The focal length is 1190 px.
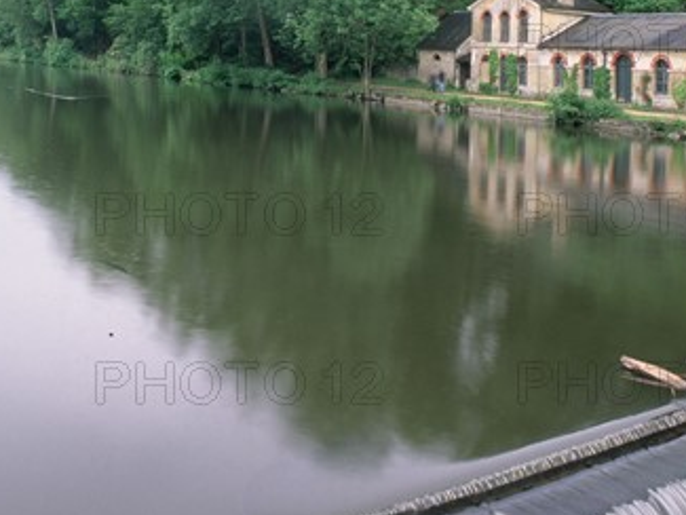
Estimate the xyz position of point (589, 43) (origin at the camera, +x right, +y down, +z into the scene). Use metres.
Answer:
(9.31, -8.08, 45.27)

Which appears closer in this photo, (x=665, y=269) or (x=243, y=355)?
(x=243, y=355)

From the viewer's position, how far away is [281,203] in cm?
2303

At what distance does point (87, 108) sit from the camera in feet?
143

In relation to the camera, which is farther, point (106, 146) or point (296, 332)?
point (106, 146)

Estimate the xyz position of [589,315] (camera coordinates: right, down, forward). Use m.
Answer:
(3.15, 0.74, 15.24)

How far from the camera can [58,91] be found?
52282 mm

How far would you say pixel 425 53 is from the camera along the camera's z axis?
54.5 metres

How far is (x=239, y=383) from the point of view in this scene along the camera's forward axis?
490 inches

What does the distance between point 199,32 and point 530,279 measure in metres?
45.5

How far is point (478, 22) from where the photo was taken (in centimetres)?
5124

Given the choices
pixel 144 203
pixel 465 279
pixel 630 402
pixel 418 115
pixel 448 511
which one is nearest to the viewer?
pixel 448 511

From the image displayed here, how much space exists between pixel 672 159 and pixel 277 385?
21.9 m

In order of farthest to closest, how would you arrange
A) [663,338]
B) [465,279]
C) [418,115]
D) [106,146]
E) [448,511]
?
[418,115] → [106,146] → [465,279] → [663,338] → [448,511]

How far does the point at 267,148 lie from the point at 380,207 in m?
9.61

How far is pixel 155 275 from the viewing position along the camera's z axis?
54.6 feet

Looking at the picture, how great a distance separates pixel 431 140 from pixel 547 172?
7.43 m

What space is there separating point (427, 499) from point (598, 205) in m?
15.9

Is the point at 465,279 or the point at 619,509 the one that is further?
the point at 465,279

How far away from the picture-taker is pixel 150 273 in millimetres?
16758

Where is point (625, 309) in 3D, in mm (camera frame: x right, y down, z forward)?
(3681, 675, 15591)

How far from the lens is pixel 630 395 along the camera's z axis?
475 inches

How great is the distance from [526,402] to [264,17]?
1900 inches
